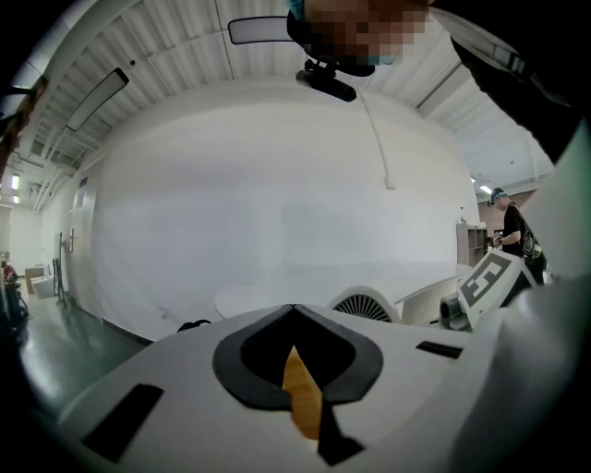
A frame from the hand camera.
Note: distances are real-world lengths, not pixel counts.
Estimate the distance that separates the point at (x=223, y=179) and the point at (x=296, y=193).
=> roughly 0.469 metres
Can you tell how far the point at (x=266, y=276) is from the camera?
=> roughly 0.773 metres
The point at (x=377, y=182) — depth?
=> roughly 0.853 metres
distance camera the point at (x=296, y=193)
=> roughly 0.815 metres
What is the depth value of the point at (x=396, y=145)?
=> roughly 0.879 metres
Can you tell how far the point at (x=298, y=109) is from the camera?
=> roughly 0.841 metres
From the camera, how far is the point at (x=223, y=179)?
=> roughly 0.777 metres
